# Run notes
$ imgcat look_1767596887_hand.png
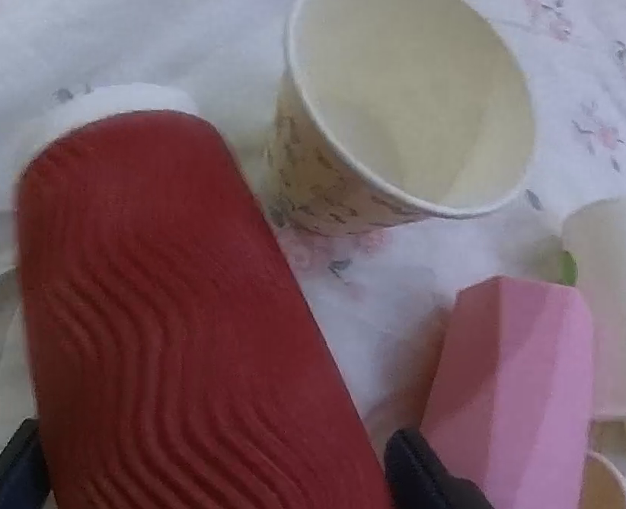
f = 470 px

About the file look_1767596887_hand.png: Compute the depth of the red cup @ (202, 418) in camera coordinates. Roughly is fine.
0.07 m

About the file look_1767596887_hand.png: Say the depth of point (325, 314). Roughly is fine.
0.16 m

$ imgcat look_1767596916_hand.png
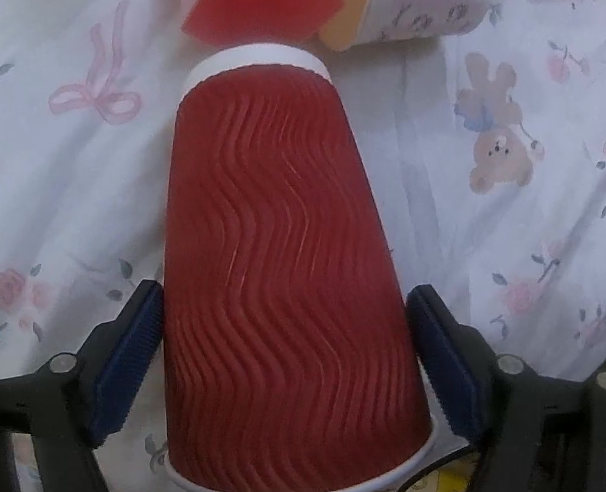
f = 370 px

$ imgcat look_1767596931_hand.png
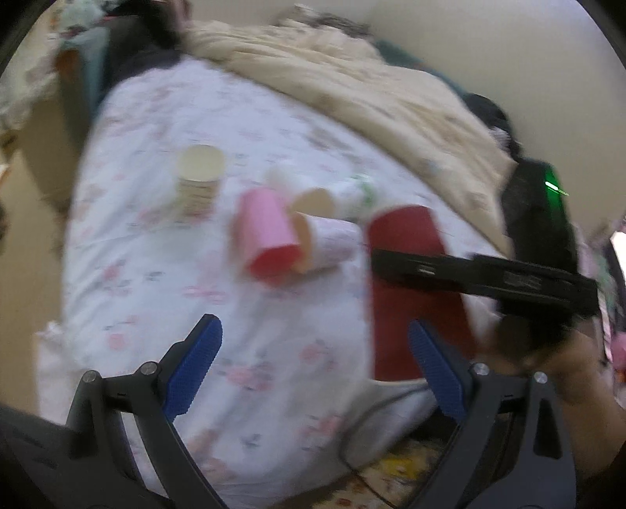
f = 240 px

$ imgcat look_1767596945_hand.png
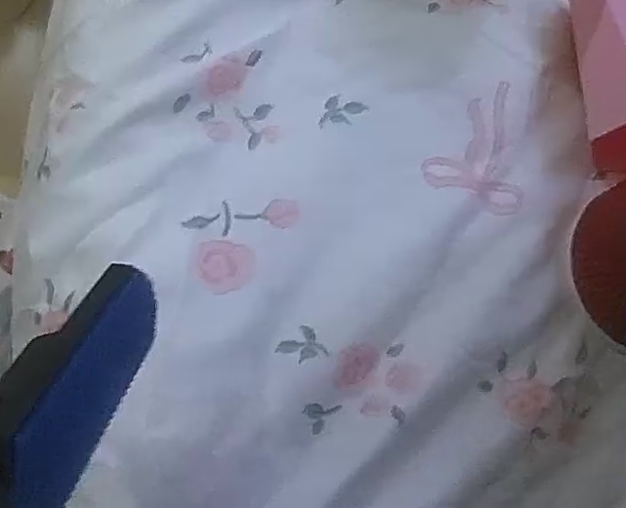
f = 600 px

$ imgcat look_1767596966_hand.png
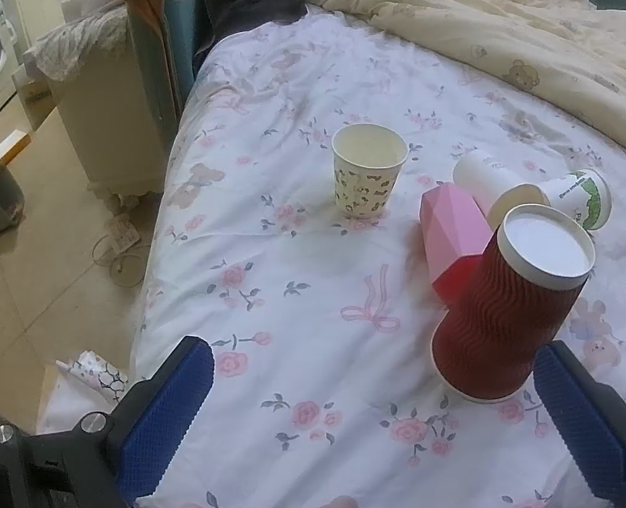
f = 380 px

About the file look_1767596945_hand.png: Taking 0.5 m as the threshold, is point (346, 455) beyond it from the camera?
No

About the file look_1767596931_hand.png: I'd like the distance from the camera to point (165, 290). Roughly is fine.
0.22 m

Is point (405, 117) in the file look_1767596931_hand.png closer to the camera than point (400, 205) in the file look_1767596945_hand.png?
No

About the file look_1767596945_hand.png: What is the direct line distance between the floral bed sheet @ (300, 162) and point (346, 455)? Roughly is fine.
0.12 m

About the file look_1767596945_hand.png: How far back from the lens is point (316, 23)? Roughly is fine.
0.27 m

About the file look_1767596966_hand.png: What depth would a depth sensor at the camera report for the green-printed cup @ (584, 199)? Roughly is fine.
0.30 m

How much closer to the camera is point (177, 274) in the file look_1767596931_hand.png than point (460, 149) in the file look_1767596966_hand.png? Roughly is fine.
0.21 m

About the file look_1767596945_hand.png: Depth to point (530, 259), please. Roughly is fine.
0.25 m

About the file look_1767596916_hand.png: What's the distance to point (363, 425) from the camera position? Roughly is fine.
0.08 m

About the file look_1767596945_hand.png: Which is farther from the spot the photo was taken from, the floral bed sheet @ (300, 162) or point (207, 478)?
The floral bed sheet @ (300, 162)

